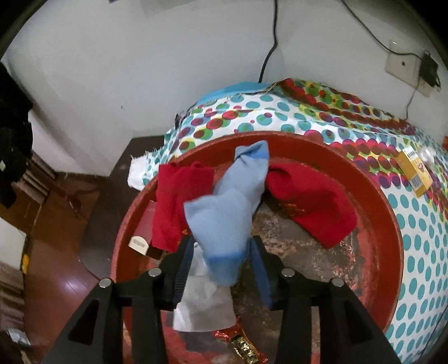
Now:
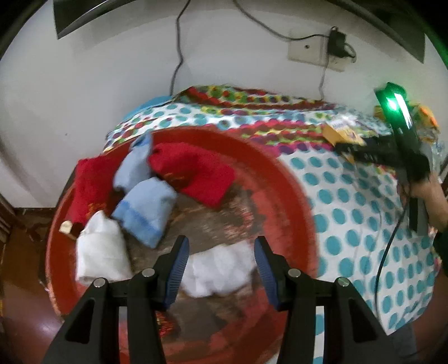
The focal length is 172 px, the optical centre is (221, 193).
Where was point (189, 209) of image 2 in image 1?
[301, 243]
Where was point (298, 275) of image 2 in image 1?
on the gripper
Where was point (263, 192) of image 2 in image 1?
[366, 232]
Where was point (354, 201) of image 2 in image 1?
[423, 249]
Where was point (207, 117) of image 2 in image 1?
[309, 121]
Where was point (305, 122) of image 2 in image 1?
[396, 148]
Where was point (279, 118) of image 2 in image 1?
[376, 138]
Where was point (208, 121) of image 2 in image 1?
[311, 127]
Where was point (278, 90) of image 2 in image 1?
[369, 100]
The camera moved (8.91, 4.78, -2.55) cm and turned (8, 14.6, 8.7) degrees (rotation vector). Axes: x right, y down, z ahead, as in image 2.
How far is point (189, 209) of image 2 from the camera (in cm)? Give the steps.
Same point in image 1: (301, 243)
Lens distortion: too large to triangulate
Depth ≈ 20.1 cm
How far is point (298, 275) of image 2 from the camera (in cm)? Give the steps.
Same point in image 1: it moves with the camera, so can't triangulate
Depth ≈ 7.1 cm
